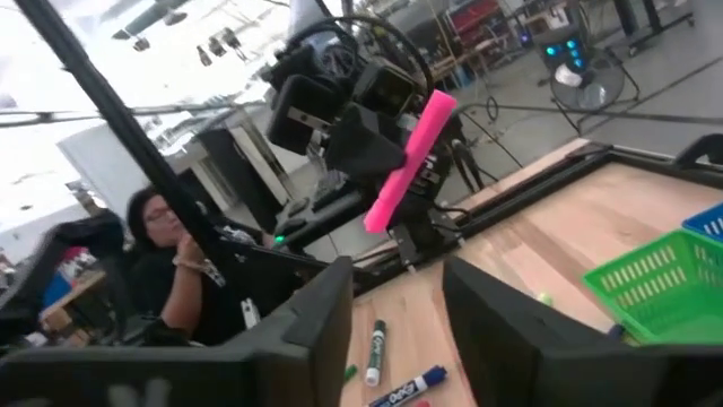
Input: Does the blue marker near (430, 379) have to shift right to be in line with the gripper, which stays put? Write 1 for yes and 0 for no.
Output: 0
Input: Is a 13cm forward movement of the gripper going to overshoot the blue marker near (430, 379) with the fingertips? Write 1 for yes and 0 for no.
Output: 0
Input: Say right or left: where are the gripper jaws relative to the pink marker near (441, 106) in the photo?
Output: left
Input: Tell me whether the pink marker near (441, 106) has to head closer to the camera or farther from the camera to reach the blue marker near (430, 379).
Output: farther
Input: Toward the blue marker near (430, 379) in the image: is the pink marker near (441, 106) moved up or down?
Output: down
